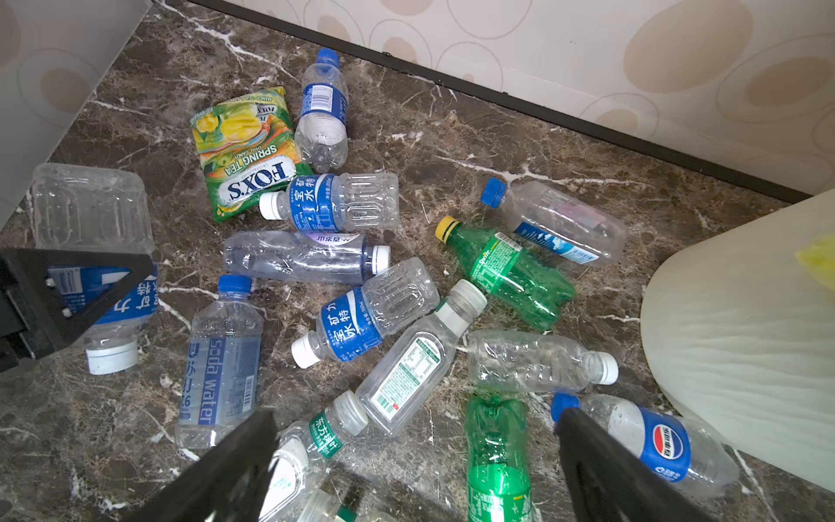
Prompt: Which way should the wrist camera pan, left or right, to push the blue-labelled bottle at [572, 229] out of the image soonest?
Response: Left

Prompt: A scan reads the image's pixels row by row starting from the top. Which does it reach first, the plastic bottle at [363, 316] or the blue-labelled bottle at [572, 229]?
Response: The blue-labelled bottle

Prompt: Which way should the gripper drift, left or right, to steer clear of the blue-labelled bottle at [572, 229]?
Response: Left

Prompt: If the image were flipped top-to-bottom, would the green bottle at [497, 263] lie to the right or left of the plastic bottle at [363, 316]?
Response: Right

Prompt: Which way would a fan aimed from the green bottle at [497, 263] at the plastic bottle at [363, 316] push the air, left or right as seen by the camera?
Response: Left

